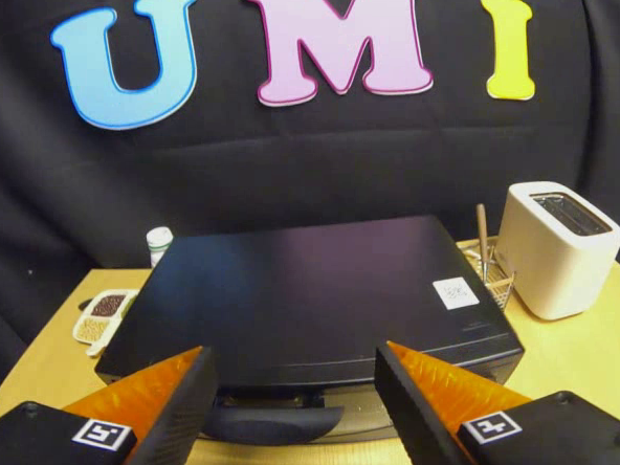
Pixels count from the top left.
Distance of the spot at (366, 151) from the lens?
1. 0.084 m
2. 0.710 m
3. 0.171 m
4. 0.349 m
2
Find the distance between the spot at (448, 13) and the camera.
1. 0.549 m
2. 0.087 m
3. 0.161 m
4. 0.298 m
1
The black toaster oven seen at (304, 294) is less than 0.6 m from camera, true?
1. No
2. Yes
2
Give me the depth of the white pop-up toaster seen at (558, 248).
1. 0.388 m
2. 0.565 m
1
